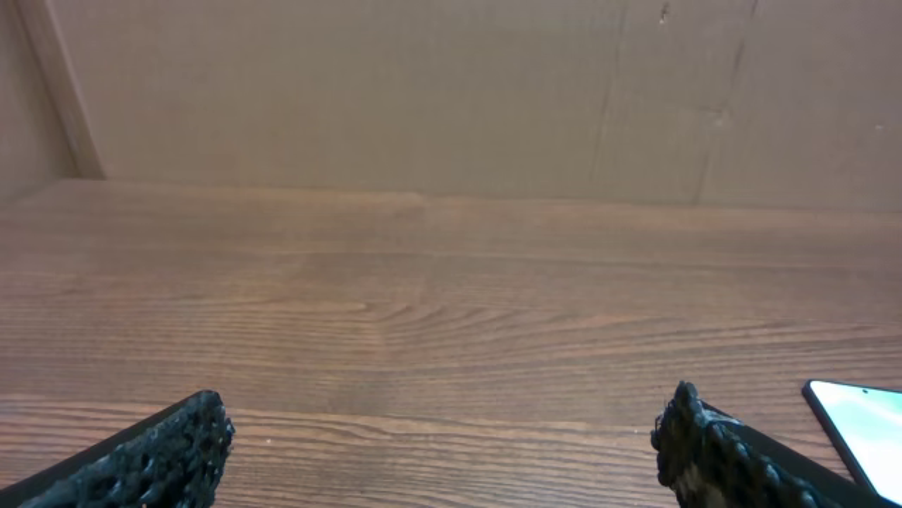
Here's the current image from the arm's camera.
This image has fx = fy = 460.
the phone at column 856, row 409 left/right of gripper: right
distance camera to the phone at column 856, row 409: 306 millimeters
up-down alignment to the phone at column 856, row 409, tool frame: 156 millimeters down
